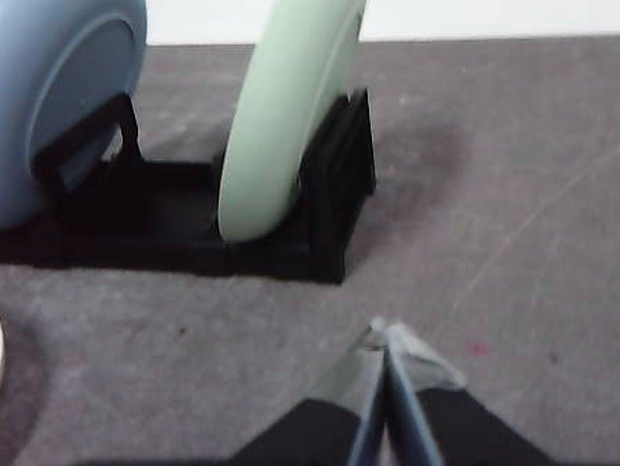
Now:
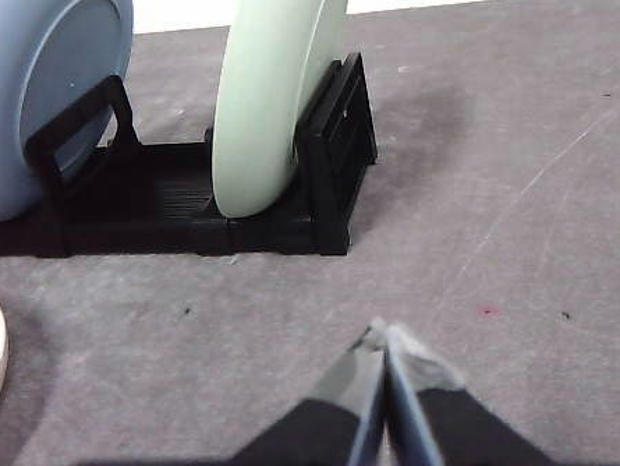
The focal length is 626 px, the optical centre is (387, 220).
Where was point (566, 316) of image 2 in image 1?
[553, 359]
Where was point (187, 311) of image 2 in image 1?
[182, 332]
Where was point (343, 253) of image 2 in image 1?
[339, 282]
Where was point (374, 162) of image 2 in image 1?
[372, 193]
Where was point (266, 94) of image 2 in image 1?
[278, 128]
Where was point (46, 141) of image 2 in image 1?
[53, 154]
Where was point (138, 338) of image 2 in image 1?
[133, 355]
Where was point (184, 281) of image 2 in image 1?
[181, 300]
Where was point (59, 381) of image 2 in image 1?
[52, 395]
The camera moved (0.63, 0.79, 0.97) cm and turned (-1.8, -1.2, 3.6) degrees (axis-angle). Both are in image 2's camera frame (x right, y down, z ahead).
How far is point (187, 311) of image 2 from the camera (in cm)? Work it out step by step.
Same point in image 1: (182, 332)
Lens distortion: small
Without the rotation = (182, 332) rotated by (1.8, 1.2, -3.6) degrees = (204, 323)
Disparity in x = 204 − 187 = 17 px
Pixels from centre = 204 − 387 = -183 px
Depth = (focal length × move right − pixels from centre × move ahead) ÷ disparity = (626 × 0.63 − (-183) × 0.97) ÷ 17 = (394.38 − (-177.51)) ÷ 17 = 571.89 ÷ 17 = 33.6 cm
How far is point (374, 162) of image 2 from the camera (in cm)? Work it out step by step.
Same point in image 1: (372, 193)
Lens distortion: small
Without the rotation = (372, 193) rotated by (1.8, 1.2, -3.6) degrees = (383, 174)
Disparity in y = 174 − 162 = 12 px
Pixels from centre = 174 − 220 = -46 px
Depth = (focal length × move down − pixels from centre × move ahead) ÷ disparity = (626 × 0.79 − (-46) × 0.97) ÷ 12 = (494.54 − (-44.62)) ÷ 12 = 539.16 ÷ 12 = 44.9 cm
